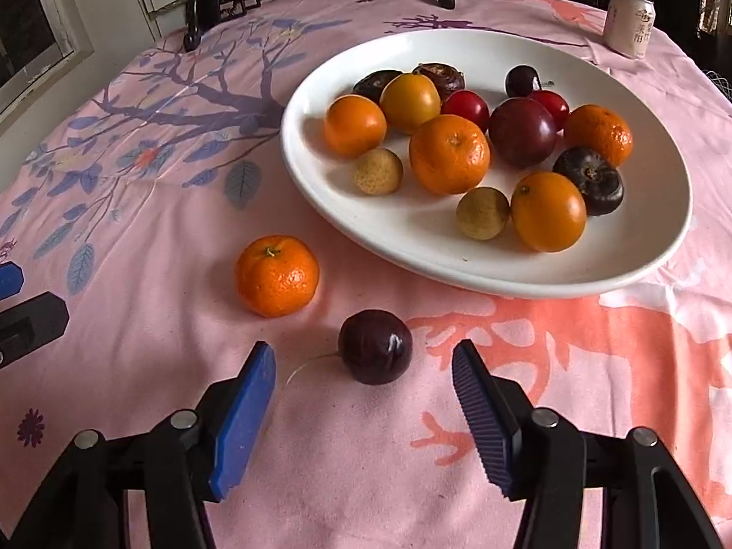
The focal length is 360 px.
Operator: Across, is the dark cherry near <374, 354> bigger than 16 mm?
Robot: Yes.
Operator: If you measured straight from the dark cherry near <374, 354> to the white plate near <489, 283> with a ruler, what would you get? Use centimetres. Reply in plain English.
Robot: The straight-line distance between the dark cherry near <374, 354> and the white plate near <489, 283> is 4.7 cm.
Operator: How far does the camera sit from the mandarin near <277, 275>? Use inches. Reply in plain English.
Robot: The mandarin near <277, 275> is at a depth of 5.6 in.
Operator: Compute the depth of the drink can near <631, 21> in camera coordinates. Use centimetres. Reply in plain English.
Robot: The distance between the lens and the drink can near <631, 21> is 28.2 cm.
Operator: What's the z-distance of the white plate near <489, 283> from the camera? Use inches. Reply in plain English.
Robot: From the lens, the white plate near <489, 283> is about 4.8 in away.
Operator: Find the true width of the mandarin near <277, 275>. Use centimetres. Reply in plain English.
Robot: The true width of the mandarin near <277, 275> is 3.6 cm.
